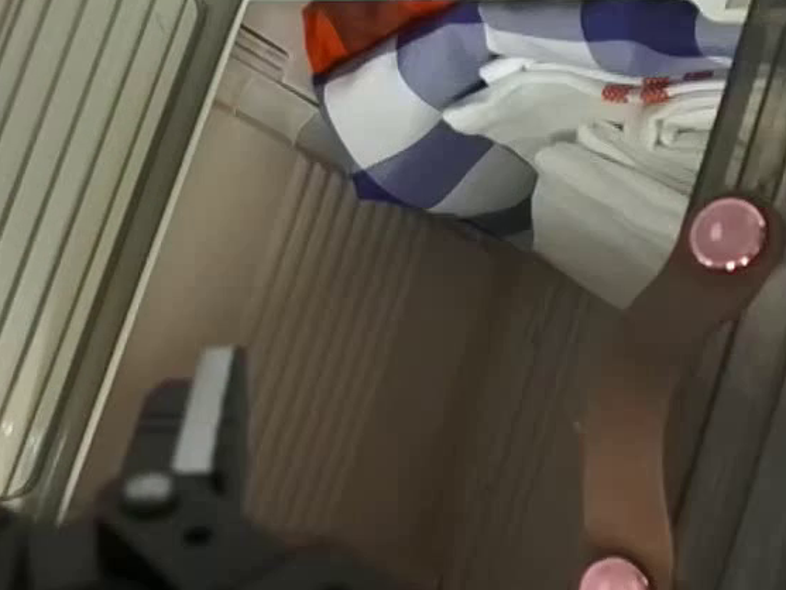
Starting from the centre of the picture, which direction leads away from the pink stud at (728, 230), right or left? left
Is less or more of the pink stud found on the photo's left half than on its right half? less
